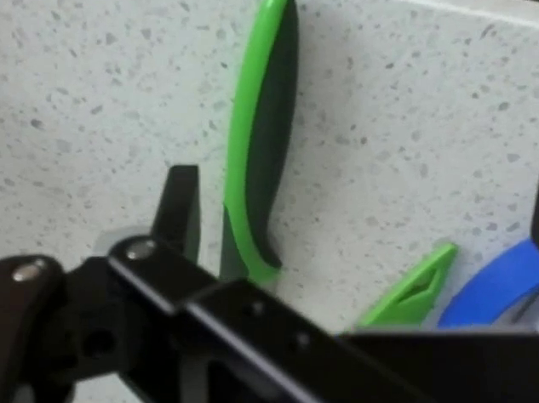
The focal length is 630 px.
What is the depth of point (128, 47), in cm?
20.7
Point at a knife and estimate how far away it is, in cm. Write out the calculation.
Position in the image: (262, 114)
Endpoints: (229, 132), (288, 137)
Span in pixels = √((288 − 229)² + (137 − 132)²) = 59 px
Real span ≈ 2.0 cm
Distance from the camera = focal length × real span ÷ span in pixels = 630 × 2.0 ÷ 59 = 21.4 cm
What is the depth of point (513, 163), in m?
0.225
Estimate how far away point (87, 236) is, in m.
0.241
